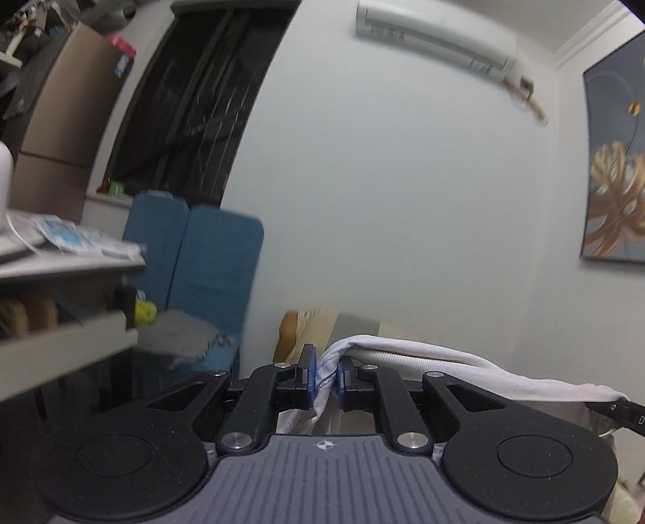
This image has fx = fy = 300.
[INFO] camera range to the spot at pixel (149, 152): 1.409 meters
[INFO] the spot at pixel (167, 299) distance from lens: 1.232 meters
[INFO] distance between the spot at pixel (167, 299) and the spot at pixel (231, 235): 0.411 meters
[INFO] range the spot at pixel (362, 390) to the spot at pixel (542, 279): 1.514 meters
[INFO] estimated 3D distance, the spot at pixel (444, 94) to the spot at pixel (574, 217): 0.849 meters
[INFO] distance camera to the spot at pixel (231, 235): 1.271 meters
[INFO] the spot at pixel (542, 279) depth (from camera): 1.199 meters
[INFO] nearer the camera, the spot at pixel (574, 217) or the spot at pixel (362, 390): the spot at pixel (362, 390)
